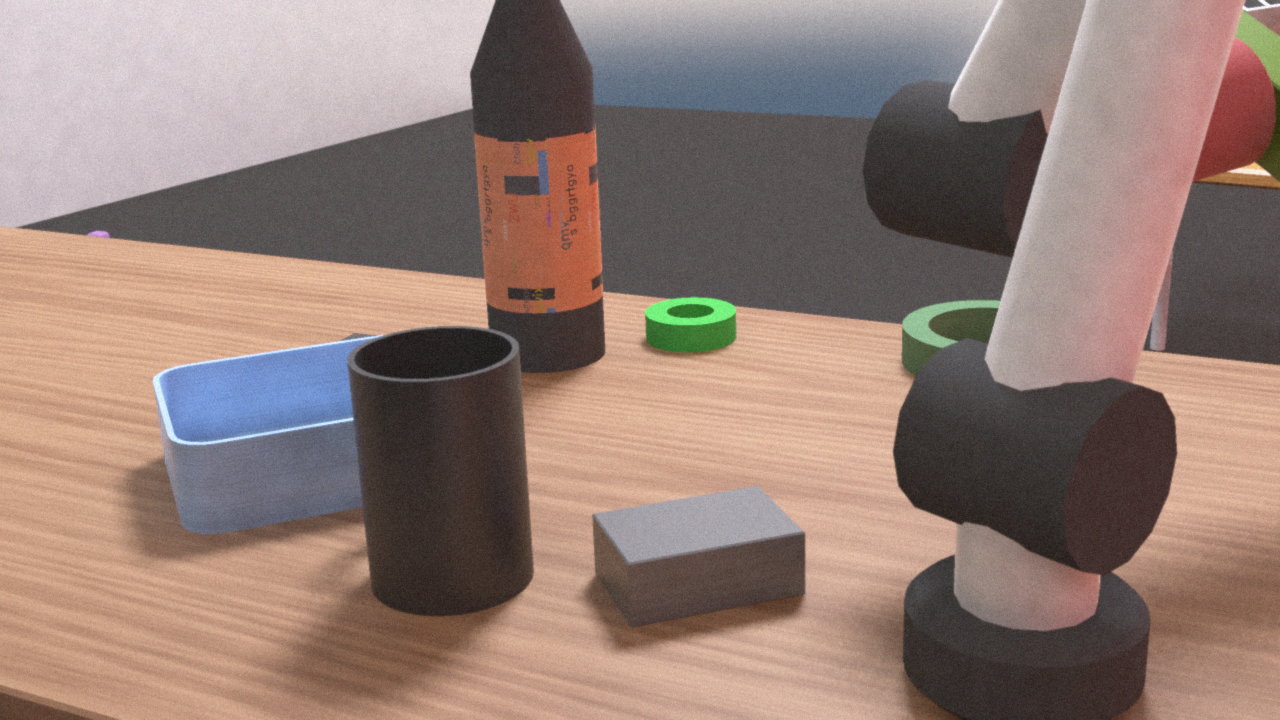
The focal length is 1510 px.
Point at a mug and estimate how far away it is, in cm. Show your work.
Pixel: (442, 468)
Endpoints: (430, 327), (459, 614)
Size in the image = sqrt((459 - 430)^2 + (614 - 327)^2) = 288 px
True size ≈ 13.2 cm
Depth = focal length * true size / size in the image = 1510 * 13.2 / 288 = 69.2 cm
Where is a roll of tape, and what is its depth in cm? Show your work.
Pixel: (690, 325)
Endpoints: (645, 325), (735, 325)
Size in the image = 735 - 645 = 90 px
True size ≈ 5.9 cm
Depth = focal length * true size / size in the image = 1510 * 5.9 / 90 = 99.0 cm
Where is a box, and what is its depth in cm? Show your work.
Pixel: (698, 555)
Endpoints: (596, 573), (805, 537)
Size in the image = sqrt((805 - 596)^2 + (573 - 537)^2) = 212 px
True size ≈ 9.6 cm
Depth = focal length * true size / size in the image = 1510 * 9.6 / 212 = 68.4 cm
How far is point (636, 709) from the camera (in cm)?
58.8
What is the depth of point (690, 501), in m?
0.694
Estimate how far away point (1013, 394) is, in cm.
54.7
